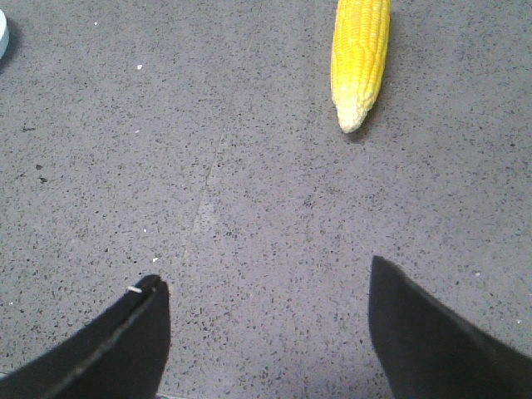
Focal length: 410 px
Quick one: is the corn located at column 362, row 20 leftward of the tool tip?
no
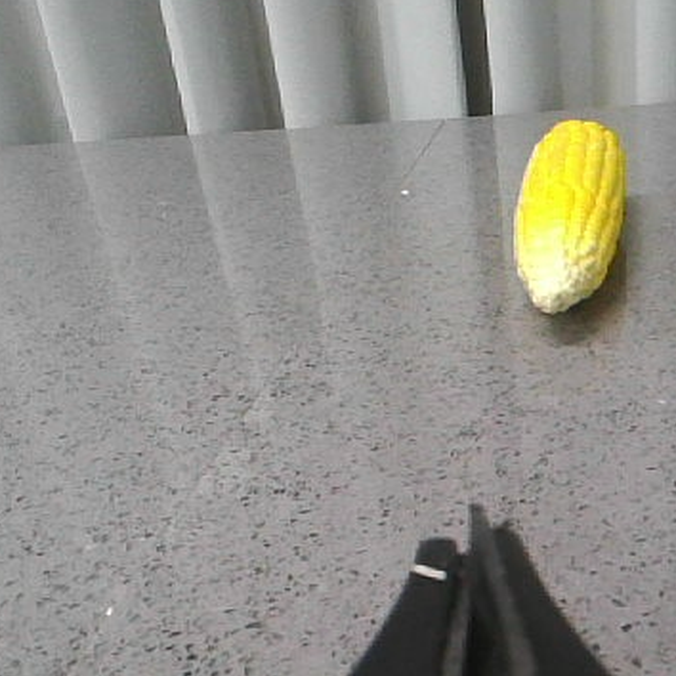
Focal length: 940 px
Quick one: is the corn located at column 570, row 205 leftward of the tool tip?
no
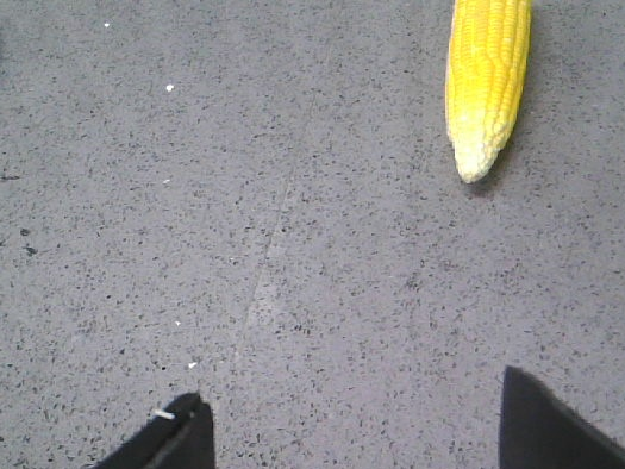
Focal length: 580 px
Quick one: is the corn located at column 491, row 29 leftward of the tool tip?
no
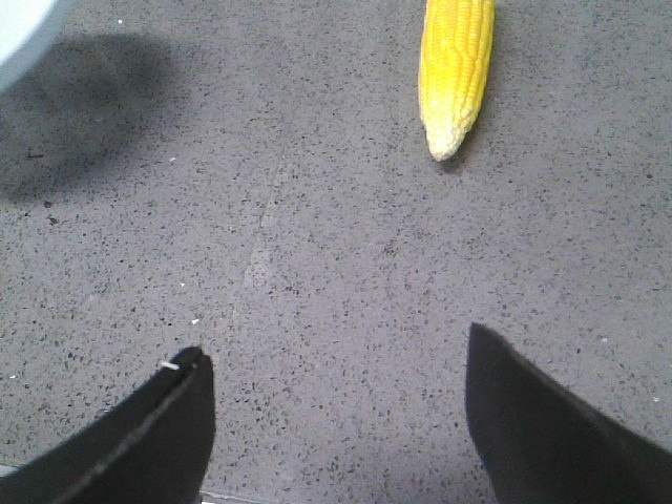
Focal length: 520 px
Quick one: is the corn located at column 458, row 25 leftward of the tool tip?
no
